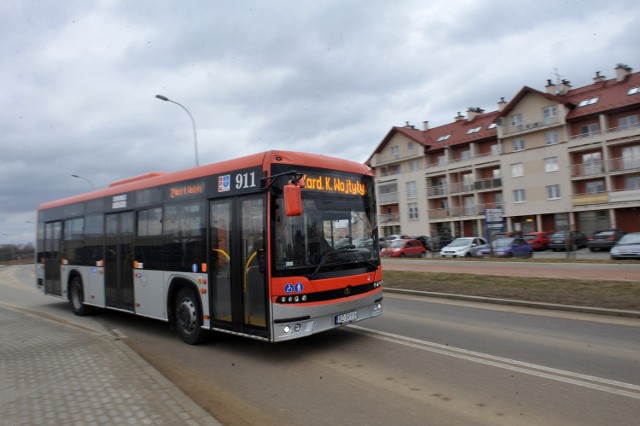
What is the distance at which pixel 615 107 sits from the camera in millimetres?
40406

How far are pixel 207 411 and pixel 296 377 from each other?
1349 mm

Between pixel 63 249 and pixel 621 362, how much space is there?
40.4 ft

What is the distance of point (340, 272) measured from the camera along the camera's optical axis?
645 centimetres

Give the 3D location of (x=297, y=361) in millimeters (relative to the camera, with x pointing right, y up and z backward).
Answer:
(-318, -2101, -6176)

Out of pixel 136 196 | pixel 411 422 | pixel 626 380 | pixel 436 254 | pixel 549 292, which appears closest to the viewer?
pixel 411 422

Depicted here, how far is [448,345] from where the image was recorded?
6676 mm

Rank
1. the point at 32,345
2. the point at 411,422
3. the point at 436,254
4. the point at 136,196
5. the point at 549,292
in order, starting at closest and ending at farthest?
the point at 411,422
the point at 32,345
the point at 136,196
the point at 549,292
the point at 436,254

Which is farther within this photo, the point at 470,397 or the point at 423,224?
the point at 423,224

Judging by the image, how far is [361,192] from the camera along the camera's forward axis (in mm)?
7137

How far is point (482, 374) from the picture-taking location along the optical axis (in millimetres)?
5289

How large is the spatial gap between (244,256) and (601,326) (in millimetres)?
6501

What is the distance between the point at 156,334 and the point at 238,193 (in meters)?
3.77

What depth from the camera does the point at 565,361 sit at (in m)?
5.73

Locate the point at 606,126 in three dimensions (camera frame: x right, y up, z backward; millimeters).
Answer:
(27130, 8191, -41344)

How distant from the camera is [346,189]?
22.6 feet

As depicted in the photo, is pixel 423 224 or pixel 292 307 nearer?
pixel 292 307

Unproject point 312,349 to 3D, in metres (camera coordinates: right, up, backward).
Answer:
(-0.12, -2.11, -6.76)

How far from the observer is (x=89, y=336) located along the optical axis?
7609 mm

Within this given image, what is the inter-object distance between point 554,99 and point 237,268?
154 feet

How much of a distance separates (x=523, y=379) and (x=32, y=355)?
6.84 metres

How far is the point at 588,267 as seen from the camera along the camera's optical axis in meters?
16.3

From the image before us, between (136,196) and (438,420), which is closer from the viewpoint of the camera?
(438,420)
